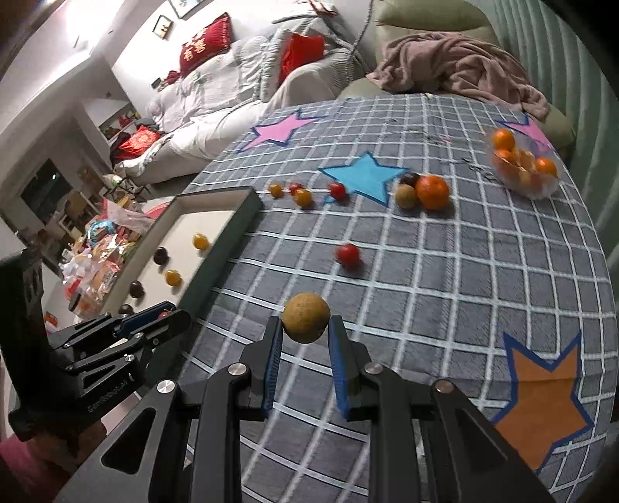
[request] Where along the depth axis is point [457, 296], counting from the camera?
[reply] About 17 cm from the camera.
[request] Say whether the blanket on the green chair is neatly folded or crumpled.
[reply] Crumpled
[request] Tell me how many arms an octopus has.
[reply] Eight arms
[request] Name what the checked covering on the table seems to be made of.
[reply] Fabric
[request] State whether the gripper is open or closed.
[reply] The gripper is partly open, with a round tan object between its jaws.
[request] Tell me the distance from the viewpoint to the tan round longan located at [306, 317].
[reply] Maybe 12 cm.
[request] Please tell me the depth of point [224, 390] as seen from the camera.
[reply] The depth is 7 cm.
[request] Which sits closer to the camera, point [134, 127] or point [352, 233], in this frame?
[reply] Point [352, 233] is nearer.
